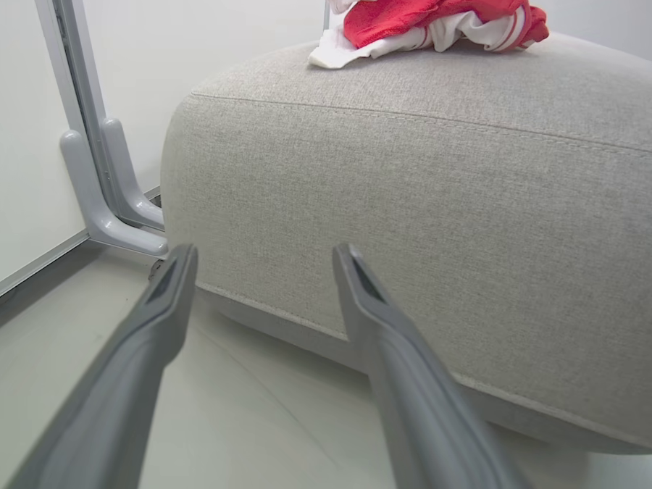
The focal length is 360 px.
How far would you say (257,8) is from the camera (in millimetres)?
897

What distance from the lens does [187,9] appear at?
0.650m

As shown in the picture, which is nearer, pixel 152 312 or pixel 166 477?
pixel 152 312

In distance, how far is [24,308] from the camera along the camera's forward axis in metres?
0.503

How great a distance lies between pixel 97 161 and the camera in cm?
55.1

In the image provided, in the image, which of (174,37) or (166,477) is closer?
(166,477)

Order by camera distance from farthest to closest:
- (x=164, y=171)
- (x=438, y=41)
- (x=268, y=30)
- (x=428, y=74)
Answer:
(x=268, y=30)
(x=164, y=171)
(x=438, y=41)
(x=428, y=74)

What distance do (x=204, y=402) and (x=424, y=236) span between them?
33.1 centimetres

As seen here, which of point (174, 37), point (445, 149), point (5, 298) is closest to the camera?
point (445, 149)

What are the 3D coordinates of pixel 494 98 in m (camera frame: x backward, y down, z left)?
(-0.270, -0.106, -0.121)

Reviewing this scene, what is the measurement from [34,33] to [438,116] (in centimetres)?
51.5

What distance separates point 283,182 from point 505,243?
0.568ft

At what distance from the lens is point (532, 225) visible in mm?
256

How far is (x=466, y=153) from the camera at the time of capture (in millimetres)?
258

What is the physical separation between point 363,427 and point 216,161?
341mm

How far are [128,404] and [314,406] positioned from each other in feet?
1.366

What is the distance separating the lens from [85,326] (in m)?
0.492

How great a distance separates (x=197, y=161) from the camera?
333mm

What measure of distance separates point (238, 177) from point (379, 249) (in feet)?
0.464

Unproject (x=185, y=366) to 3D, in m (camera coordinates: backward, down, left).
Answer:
(-0.461, 0.164, 0.187)

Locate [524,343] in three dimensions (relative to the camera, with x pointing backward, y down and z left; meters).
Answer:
(-0.298, 0.076, -0.152)

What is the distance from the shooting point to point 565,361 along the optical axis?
29.4 cm

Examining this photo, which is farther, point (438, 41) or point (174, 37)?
point (174, 37)
